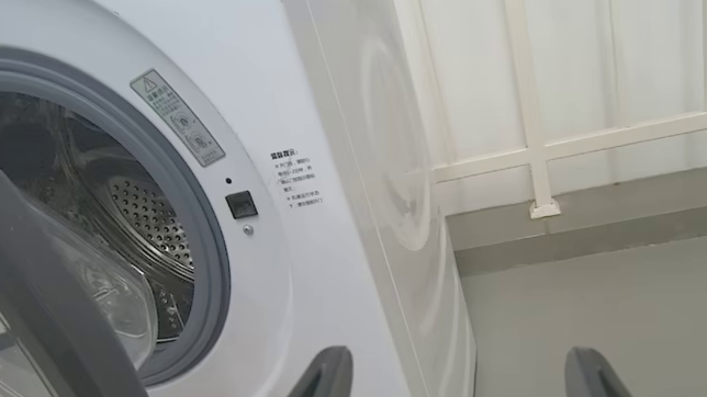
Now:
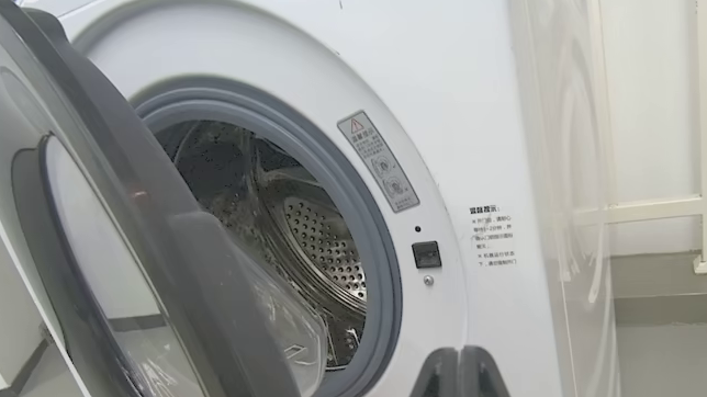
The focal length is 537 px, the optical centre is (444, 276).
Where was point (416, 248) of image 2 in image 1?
[230, 199]
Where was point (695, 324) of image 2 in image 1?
[537, 263]
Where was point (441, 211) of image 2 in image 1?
[246, 159]
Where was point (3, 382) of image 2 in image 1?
out of view
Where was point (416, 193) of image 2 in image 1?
[220, 146]
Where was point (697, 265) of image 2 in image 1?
[532, 212]
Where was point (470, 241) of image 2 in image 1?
[277, 186]
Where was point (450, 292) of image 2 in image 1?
[269, 238]
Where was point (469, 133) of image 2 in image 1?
[257, 82]
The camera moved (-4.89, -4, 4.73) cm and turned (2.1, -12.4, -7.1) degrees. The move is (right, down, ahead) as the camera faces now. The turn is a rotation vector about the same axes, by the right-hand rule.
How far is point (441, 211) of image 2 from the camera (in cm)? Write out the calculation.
Match in image 1: (246, 159)
Lens distortion: small
With the camera's turn undone = (246, 159) rotated by (-2.1, 12.4, 7.1) degrees = (384, 170)
Parallax in x = 384 - 441 = -57 px
Pixels from centre = 384 - 444 = -60 px
Depth = (focal length * move right - pixels from centre * move ahead) / parallax = (537 * (-4.89) - (-60) * 4.73) / (-57) = (-2625.93 - (-283.8)) / (-57) = -2342.13 / (-57) = 41.1 cm
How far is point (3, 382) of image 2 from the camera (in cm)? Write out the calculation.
Match in image 1: out of view, so can't triangulate
Depth ≈ 126.2 cm
